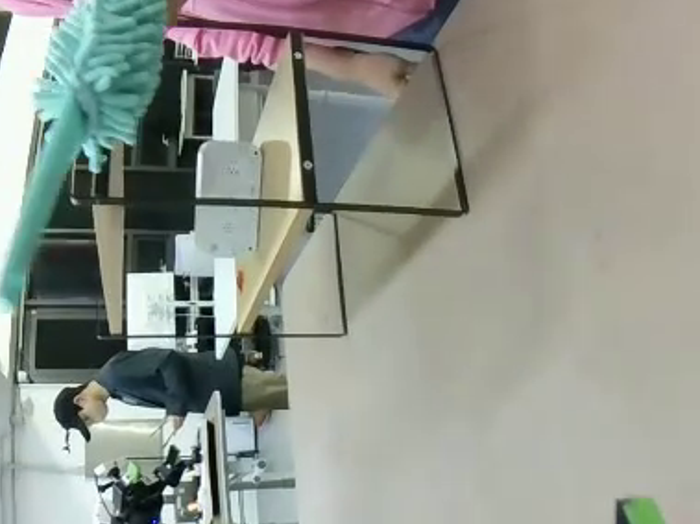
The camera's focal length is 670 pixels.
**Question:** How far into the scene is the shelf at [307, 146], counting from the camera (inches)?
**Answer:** 23.1 inches

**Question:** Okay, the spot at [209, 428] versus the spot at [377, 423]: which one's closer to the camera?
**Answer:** the spot at [377, 423]

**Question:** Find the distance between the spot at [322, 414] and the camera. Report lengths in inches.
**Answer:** 42.6 inches

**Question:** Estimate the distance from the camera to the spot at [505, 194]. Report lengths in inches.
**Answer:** 22.3 inches

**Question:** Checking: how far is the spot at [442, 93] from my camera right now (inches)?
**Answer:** 26.9 inches

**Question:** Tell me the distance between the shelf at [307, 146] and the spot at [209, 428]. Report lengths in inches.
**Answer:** 81.0 inches

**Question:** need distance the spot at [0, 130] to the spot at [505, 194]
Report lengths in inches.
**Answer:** 254.5 inches

